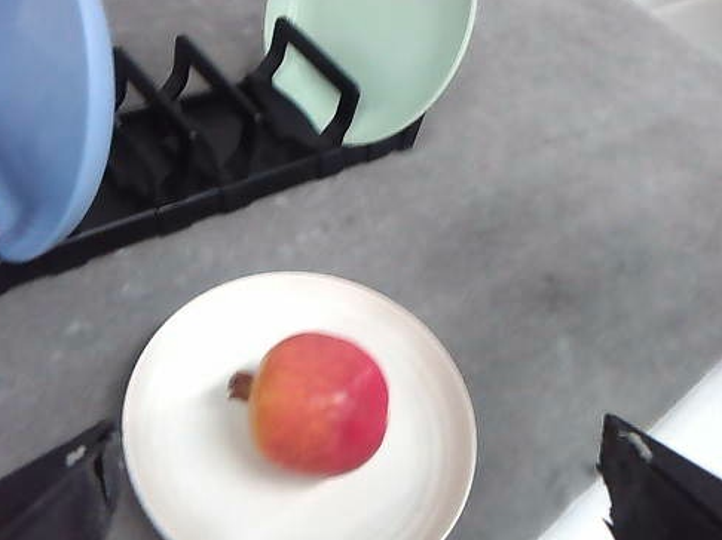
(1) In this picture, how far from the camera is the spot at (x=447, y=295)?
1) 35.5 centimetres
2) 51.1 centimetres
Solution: 2) 51.1 centimetres
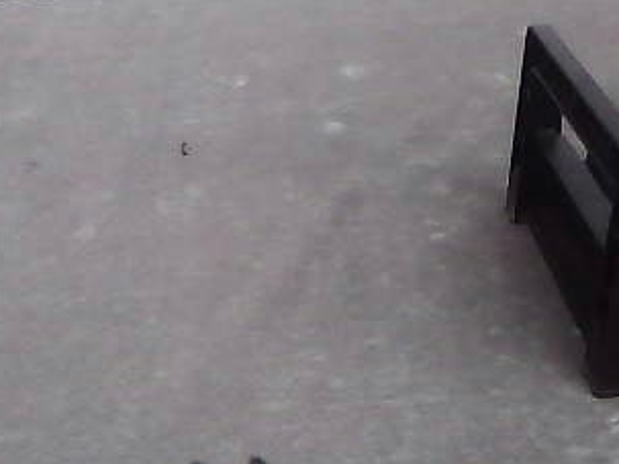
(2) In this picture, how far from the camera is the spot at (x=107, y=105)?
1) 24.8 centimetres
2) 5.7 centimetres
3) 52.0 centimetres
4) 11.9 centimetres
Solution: 3) 52.0 centimetres
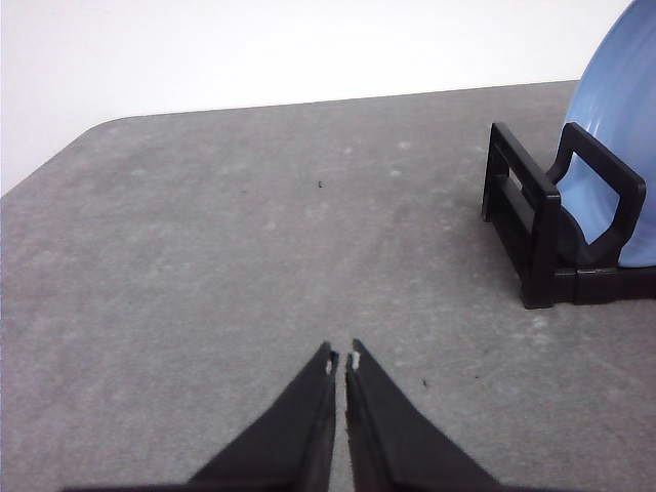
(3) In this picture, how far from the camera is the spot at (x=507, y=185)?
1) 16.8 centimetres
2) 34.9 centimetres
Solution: 2) 34.9 centimetres
